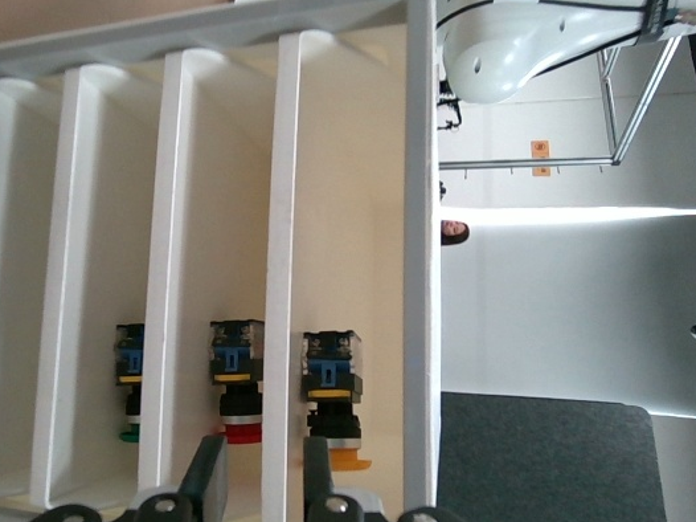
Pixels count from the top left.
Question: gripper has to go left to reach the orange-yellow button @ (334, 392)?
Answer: no

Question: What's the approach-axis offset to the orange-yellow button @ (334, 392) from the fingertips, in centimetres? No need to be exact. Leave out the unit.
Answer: 12

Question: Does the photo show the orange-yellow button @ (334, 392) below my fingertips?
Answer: no

